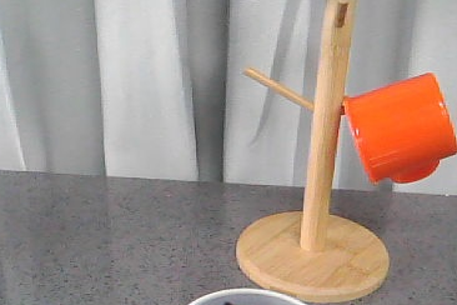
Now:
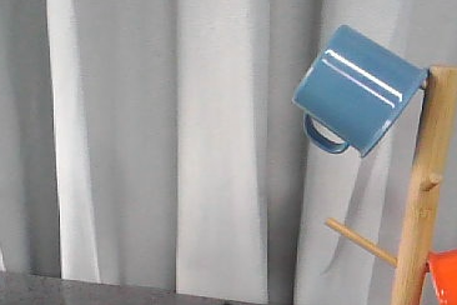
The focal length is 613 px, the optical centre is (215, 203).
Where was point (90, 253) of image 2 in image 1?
[13, 140]
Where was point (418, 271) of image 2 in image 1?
[334, 113]
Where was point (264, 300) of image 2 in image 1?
[193, 177]
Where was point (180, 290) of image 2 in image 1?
[110, 173]
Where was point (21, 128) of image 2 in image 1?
out of view
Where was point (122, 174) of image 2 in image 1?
[40, 53]
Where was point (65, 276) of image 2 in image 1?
out of view
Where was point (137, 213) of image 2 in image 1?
[60, 96]
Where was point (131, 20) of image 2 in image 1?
out of view
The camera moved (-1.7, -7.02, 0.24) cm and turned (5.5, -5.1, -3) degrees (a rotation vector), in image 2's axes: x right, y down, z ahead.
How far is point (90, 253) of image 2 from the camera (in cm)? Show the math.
Match in image 1: (13, 140)
Lens distortion: small
With the camera's turn undone = (13, 140) rotated by (-5.5, 5.1, 3) degrees = (75, 191)
Parallax in y = 191 - 253 = -62 px
Pixels from centre = 191 - 203 = -12 px
Depth = (focal length * move down - pixels from centre * move ahead) / parallax = (613 * (-7.02) - (-12) * 0.24) / (-62) = (-4303.26 - (-2.88)) / (-62) = -4300.38 / (-62) = 69.4 cm
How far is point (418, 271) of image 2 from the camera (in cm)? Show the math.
Match in image 1: (334, 113)
Lens distortion: small
With the camera's turn undone = (334, 113) rotated by (-5.5, 5.1, 3) degrees = (394, 179)
Parallax in y = 179 - 271 = -92 px
Pixels from centre = 179 - 203 = -24 px
Depth = (focal length * move down - pixels from centre * move ahead) / parallax = (613 * (-7.02) - (-24) * 0.24) / (-92) = (-4303.26 - (-5.76)) / (-92) = -4297.5 / (-92) = 46.7 cm
